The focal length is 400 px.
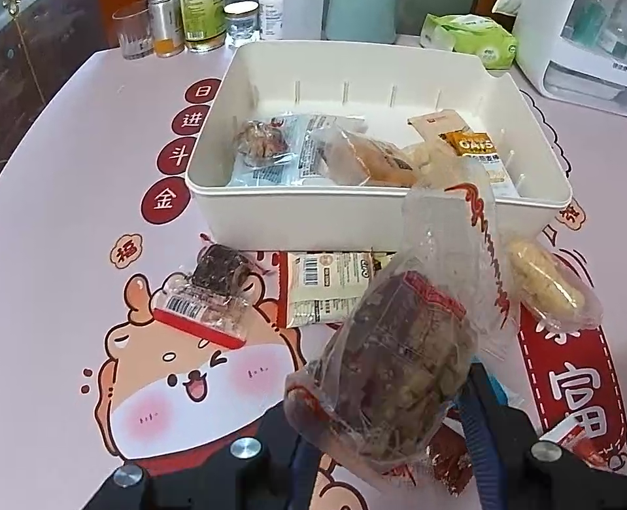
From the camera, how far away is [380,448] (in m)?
0.087

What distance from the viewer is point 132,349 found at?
30.8 cm

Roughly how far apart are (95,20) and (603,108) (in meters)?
0.941

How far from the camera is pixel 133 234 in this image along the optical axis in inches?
14.81

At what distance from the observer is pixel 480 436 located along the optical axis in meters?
0.084

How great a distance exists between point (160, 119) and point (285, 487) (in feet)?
1.668

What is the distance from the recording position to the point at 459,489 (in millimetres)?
234

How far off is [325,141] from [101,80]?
0.461m

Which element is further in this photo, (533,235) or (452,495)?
(533,235)

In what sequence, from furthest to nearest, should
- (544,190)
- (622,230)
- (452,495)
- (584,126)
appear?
(584,126)
(622,230)
(544,190)
(452,495)

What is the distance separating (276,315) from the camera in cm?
31.5

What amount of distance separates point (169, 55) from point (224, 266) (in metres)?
0.461

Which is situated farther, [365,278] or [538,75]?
[538,75]

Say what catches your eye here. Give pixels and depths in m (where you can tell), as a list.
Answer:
- white appliance (601, 25): 0.419 m
- teal canister (360, 0): 0.506 m
- tissue pack (468, 37): 0.515 m
- beige pack (323, 283): 0.324 m
- clear-wrapped dark cake (206, 294)
- white bin (340, 221): 0.313 m

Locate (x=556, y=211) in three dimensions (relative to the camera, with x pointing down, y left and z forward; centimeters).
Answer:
(-3.9, -19.8, 28.6)

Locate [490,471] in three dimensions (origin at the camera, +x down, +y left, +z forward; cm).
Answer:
(4.8, -3.7, 7.2)

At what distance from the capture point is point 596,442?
0.246 m

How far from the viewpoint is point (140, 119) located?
1.596 feet
